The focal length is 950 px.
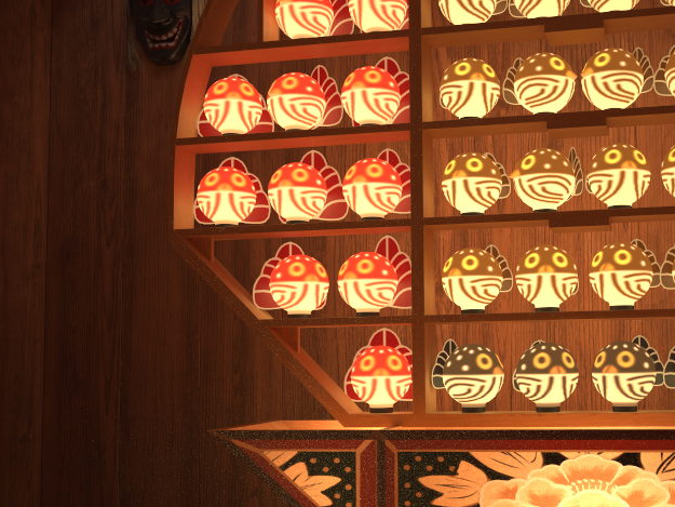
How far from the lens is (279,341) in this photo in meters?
2.24

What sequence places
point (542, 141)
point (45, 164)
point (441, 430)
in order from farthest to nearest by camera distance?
point (45, 164), point (542, 141), point (441, 430)

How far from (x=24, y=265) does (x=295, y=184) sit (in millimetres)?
1226

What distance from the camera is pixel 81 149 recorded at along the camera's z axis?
321 centimetres

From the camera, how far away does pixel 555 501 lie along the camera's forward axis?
1.87 metres

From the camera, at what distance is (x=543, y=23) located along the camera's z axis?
2.11 metres

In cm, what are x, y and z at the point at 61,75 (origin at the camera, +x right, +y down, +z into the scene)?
(-88, -58, 327)

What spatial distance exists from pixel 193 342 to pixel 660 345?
4.60 feet

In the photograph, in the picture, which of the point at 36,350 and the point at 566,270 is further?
the point at 36,350

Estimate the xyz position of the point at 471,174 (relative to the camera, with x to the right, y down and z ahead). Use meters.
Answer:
(0.30, -0.18, 2.12)

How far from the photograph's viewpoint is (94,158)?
3.19 meters

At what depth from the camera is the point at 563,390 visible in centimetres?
202

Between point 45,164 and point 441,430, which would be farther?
point 45,164

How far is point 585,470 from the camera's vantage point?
1.85 meters

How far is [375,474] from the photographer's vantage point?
200cm

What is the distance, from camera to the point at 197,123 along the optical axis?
2469mm

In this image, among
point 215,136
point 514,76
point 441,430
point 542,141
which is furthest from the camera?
point 542,141

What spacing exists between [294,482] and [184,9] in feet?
5.45

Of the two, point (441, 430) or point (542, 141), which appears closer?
point (441, 430)

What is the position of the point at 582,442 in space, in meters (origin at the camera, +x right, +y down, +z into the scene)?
(0.49, 0.38, 1.86)

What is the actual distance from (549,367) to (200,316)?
52.2 inches

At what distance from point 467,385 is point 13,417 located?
1583 millimetres

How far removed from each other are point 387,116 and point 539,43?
0.73 metres
